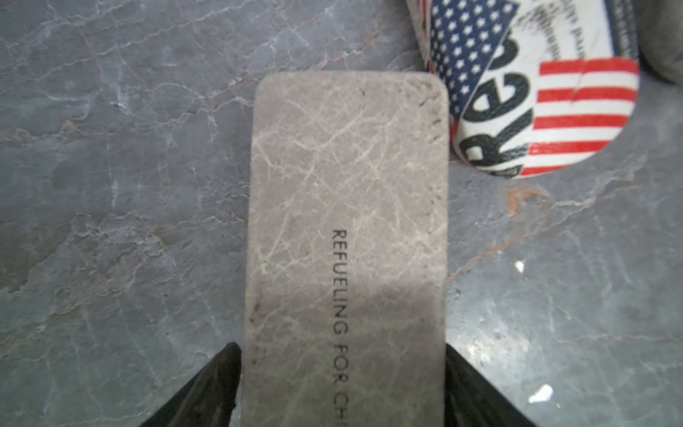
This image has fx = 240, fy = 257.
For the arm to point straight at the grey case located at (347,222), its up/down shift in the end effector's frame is 5 centimeters up.
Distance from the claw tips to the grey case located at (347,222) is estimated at 5 centimeters.
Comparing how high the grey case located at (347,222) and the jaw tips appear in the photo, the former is higher.
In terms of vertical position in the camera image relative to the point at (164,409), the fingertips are further up.
